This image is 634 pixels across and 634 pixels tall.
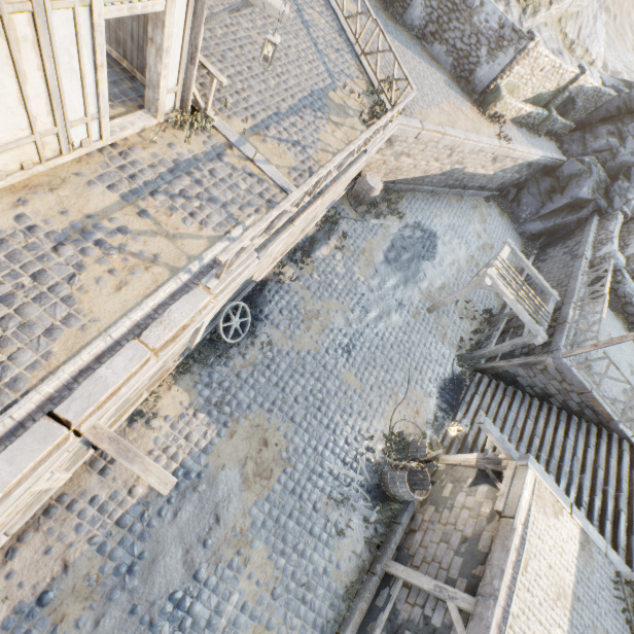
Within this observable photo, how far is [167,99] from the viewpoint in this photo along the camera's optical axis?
22.7ft

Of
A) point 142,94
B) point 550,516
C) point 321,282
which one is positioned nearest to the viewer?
point 142,94

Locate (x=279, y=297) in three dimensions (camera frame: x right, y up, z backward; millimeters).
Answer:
(-1236, 627, -10831)

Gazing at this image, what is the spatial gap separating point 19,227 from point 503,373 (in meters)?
14.9

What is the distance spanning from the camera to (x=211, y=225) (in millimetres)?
6795

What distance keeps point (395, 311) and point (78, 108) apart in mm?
10970

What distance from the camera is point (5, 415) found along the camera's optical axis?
13.8 feet

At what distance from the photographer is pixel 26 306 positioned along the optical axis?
15.7ft

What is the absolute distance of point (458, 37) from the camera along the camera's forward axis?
53.1 feet

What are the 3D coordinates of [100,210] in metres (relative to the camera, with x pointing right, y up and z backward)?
(-3.86, 1.90, -5.85)

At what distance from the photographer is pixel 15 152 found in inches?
200

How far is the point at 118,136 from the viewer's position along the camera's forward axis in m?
6.48

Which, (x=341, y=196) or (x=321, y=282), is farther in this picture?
(x=341, y=196)

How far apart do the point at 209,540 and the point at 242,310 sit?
5.84m

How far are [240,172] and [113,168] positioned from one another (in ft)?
8.54

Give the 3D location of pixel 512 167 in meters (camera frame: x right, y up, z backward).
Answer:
(11.20, 8.60, -18.83)

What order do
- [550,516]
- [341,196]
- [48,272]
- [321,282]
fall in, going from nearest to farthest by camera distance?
[48,272]
[550,516]
[321,282]
[341,196]

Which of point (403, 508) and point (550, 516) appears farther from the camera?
point (403, 508)

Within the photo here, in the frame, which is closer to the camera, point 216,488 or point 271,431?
point 216,488

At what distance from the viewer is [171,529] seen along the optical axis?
23.7ft

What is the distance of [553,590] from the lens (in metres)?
7.30

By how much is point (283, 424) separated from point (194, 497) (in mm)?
2755

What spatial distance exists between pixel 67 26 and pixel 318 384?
9070 millimetres
